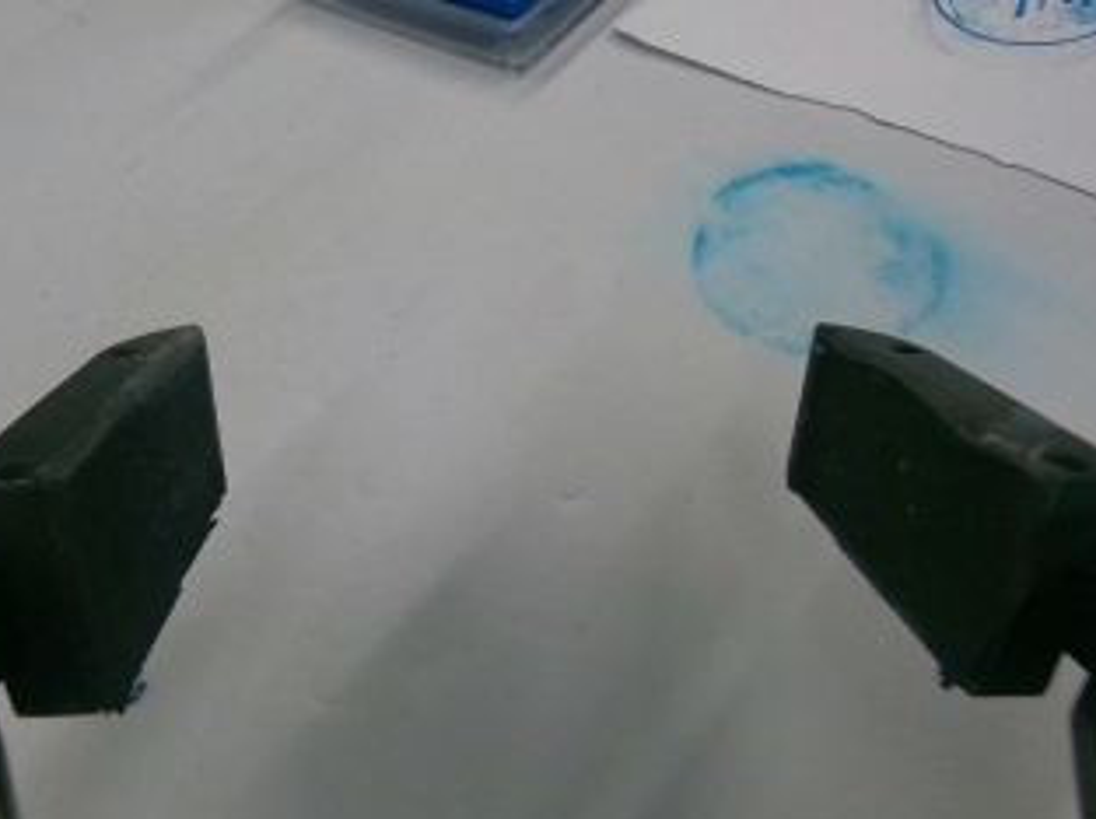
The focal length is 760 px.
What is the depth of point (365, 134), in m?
0.188
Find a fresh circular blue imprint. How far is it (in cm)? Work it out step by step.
Pixel: (810, 253)
Edges: (697, 277), (927, 231)
Size in the image = sqrt((927 - 697)^2 + (277 - 231)^2) = 235 px
Physical size ≈ 4.4 cm
Depth = focal length * physical size / size in the image = 760 * 4.4 / 235 = 14.2 cm
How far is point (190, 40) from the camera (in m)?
0.228
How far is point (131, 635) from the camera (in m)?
0.078
